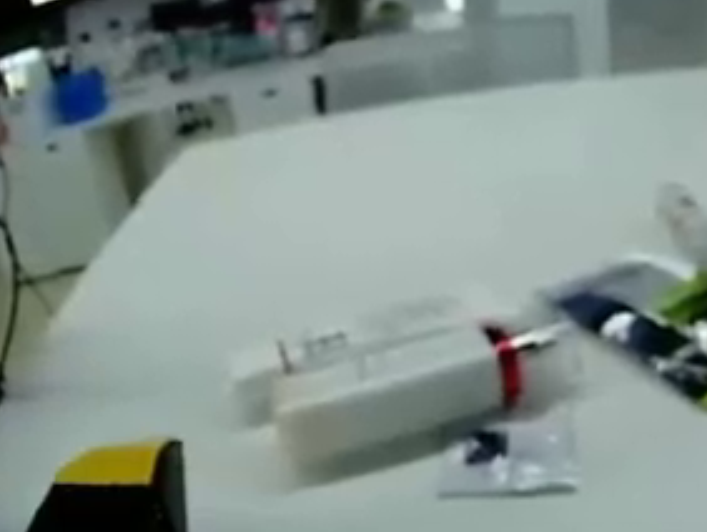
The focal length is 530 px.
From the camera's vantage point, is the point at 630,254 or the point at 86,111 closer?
the point at 630,254

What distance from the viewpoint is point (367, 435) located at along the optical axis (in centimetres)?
26.5

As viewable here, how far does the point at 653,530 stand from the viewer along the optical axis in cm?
18.1

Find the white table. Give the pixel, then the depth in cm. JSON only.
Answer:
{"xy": [442, 176], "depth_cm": 63.8}

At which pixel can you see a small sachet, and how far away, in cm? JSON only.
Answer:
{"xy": [505, 460], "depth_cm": 24.2}

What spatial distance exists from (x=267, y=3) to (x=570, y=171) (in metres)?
4.734

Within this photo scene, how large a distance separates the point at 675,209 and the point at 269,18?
4.859 metres

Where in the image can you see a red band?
(510, 367)

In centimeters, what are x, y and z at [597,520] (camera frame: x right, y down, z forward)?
(10.0, 11.5, 19.7)

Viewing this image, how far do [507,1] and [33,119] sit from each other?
8.529 feet

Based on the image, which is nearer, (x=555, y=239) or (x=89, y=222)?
(x=555, y=239)

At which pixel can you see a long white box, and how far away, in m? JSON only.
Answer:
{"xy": [342, 342], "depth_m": 0.319}

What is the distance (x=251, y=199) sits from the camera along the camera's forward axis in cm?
69.9

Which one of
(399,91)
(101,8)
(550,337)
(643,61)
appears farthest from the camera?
(101,8)

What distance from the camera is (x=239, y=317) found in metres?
0.426

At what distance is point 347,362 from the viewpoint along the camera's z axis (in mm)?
285

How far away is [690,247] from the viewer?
13.78 inches

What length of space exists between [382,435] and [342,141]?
2.292 feet

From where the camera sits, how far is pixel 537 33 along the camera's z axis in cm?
183.3

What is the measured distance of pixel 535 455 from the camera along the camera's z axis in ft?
0.786

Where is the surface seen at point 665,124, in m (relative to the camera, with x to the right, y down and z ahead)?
(0.479, -0.218, 0.702)
